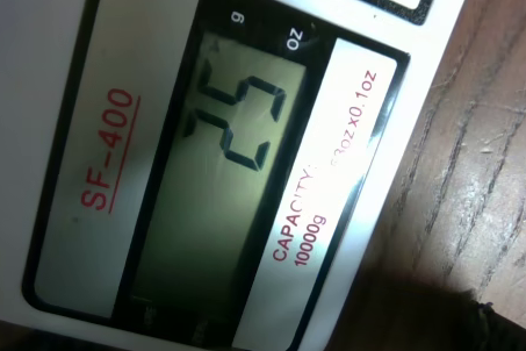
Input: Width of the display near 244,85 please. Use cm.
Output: 1.9 cm
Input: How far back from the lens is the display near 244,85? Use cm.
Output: 7.0 cm
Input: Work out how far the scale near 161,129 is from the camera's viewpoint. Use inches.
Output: 2.8 in
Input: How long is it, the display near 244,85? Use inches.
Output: 2.1 in
